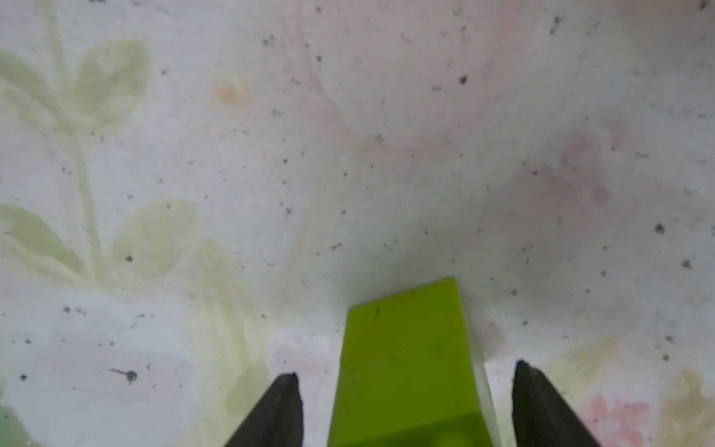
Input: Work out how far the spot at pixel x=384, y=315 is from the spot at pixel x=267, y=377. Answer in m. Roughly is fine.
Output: 0.05
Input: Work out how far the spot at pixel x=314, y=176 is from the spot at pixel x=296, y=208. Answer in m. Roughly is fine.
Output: 0.01
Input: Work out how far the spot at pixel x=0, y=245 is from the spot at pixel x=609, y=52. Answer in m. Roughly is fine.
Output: 0.16
